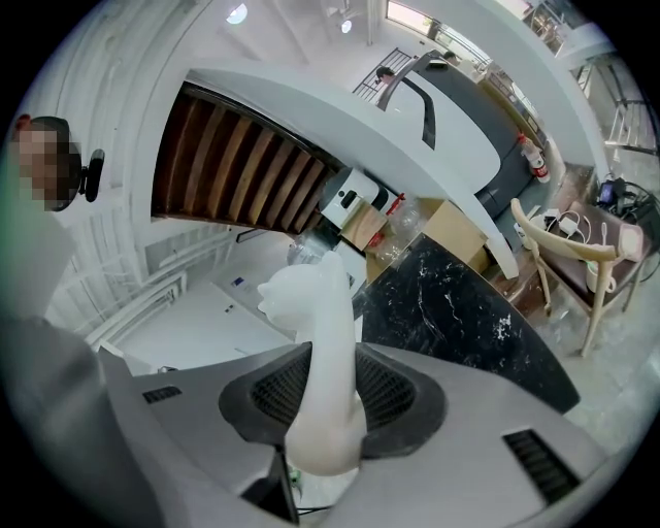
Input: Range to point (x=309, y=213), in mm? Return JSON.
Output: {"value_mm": 2472}
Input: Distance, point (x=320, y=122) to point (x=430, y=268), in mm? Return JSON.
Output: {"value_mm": 1103}
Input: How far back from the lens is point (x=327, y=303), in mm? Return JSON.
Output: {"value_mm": 105}
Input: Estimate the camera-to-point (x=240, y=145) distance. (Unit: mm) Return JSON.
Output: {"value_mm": 1195}
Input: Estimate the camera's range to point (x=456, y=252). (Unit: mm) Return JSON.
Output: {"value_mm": 580}
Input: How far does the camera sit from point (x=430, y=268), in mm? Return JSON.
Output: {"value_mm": 313}
